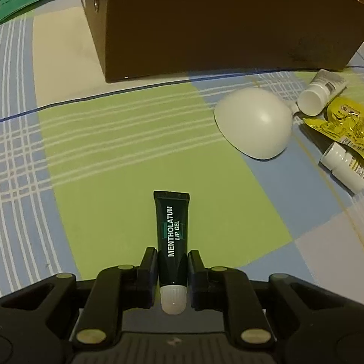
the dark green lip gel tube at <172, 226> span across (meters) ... 0.014
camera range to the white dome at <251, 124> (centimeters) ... 21.8
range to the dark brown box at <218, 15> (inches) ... 7.9
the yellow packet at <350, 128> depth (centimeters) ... 23.8
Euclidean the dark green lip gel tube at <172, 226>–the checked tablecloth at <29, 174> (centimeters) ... 11.4
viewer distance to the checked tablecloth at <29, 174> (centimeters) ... 18.2
